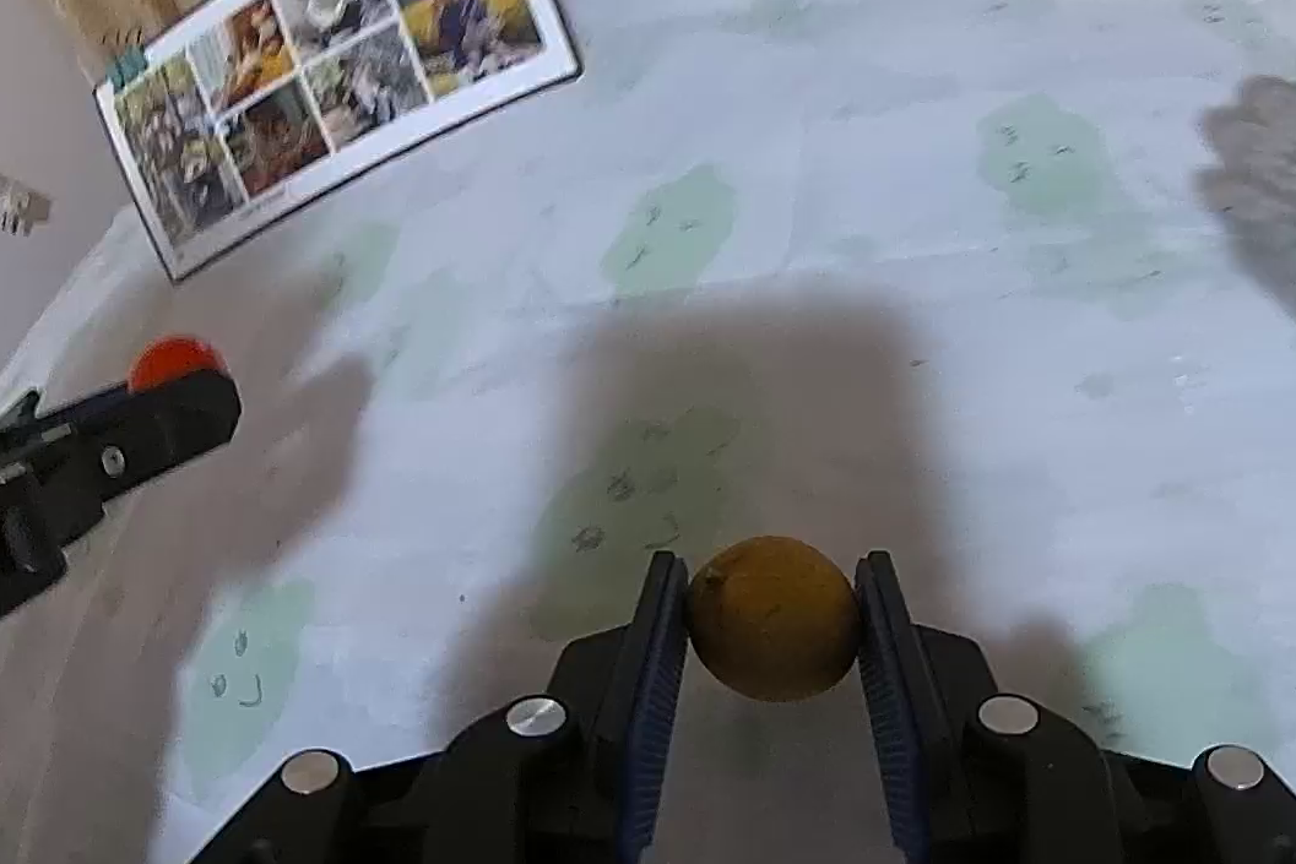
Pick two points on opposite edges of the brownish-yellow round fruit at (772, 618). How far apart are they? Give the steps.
Real size: about 2.5 cm
Edge pixels: (768, 537), (777, 700)
Size in pixels = sqrt((777 - 768)^2 + (700 - 537)^2) = 163 px
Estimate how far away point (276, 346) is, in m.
0.269
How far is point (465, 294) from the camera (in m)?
0.250
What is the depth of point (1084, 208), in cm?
20.1
